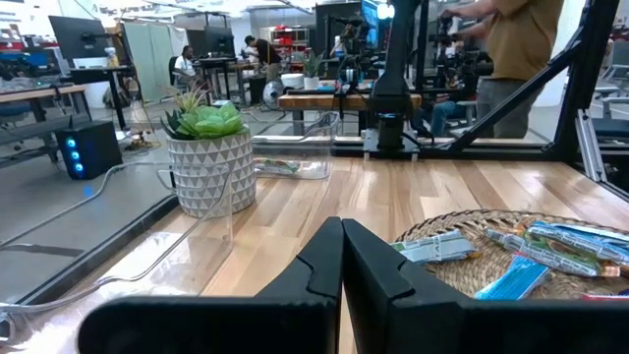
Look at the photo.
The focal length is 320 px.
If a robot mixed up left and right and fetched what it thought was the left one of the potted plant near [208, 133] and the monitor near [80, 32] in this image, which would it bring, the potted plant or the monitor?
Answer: the potted plant
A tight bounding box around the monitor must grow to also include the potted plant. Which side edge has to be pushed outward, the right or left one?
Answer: right
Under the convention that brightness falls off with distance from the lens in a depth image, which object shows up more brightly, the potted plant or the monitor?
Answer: the potted plant
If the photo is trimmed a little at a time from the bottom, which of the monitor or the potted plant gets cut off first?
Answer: the potted plant
